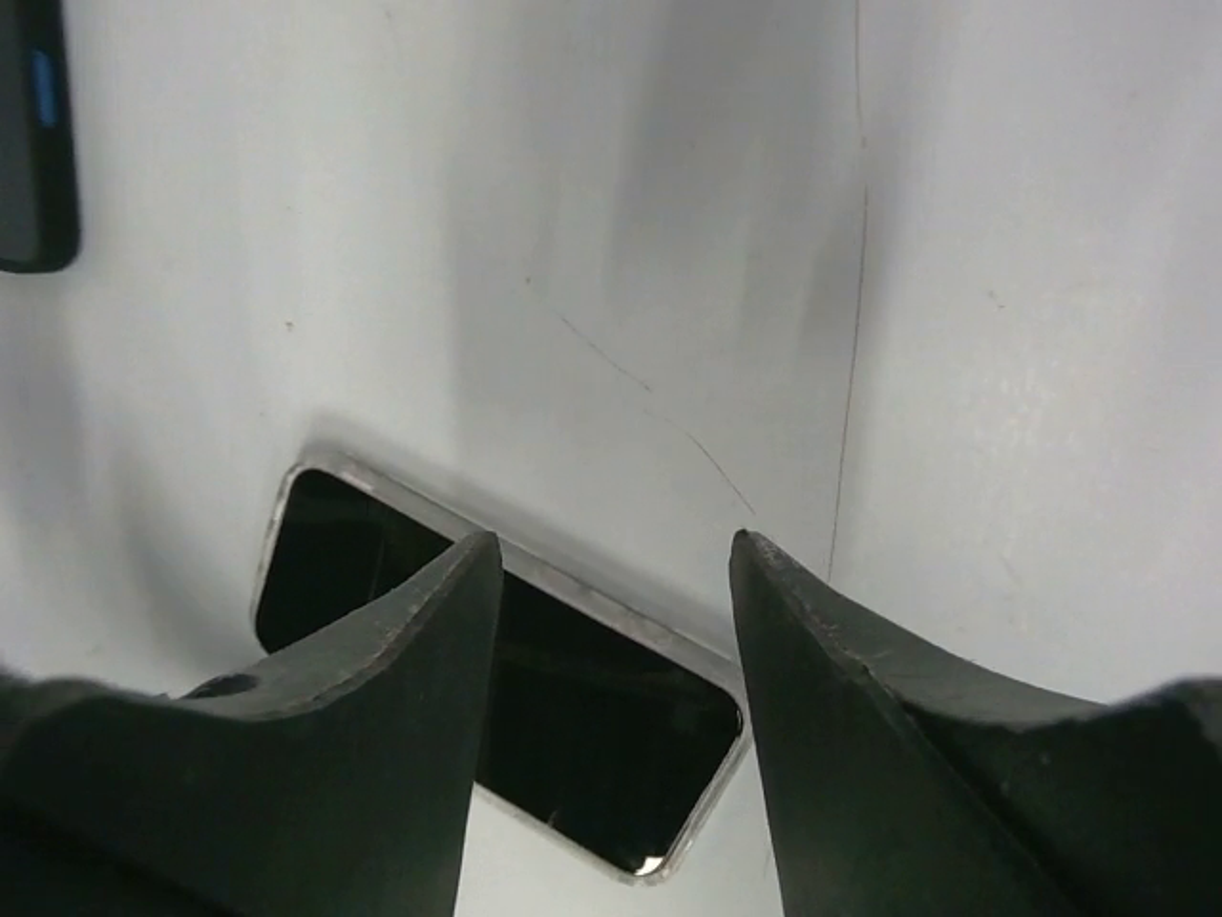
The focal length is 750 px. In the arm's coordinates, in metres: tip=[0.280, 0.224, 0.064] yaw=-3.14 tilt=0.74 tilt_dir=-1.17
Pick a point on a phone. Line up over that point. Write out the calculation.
Phone: pixel (41, 224)
Going straight down, the gripper lands at: (677, 478)
Gap right in the picture ≈ -0.204 m
Gap up in the picture ≈ 0.069 m
Picture right, in the arm's axes = (cos(yaw), sin(yaw)) = (cos(-3.14), sin(-3.14)) = (-1.000, -0.002)
Picture up, in the arm's axes = (-sin(yaw), cos(yaw)) = (0.002, -1.000)
Move = gap right * picture right + gap up * picture up = -0.204 * (-1.000, -0.002) + 0.069 * (0.002, -1.000) = (0.204, -0.069) m
Goal = tip + move = (0.280, 0.224) + (0.204, -0.069) = (0.484, 0.155) m
Length of the move = sqrt(0.204^2 + (-0.069)^2) = 0.215 m
Already lined up (within 0.02 m)? 0.215 >= 0.02, so no
